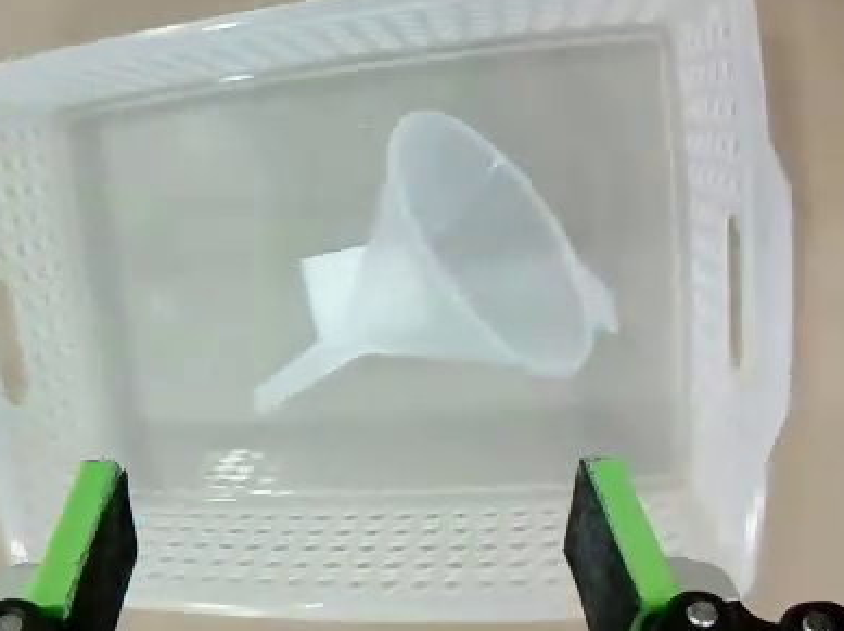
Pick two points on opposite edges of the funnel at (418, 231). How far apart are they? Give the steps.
True span ~ 9.7 cm
Opposite edges: (404, 117), (435, 356)
Span in pixels = sqrt((435 - 404)**2 + (356 - 117)**2) = 241 px
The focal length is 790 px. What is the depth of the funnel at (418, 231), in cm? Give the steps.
Distance from the camera = focal length * true span / span in pixels = 790 * 9.7 / 241 = 31.8 cm
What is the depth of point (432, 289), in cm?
31.2
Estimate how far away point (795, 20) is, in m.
0.26
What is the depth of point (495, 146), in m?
0.30
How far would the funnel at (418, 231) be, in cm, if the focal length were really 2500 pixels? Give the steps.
Distance from the camera = focal length * true span / span in pixels = 2500 * 9.7 / 241 = 100.6 cm
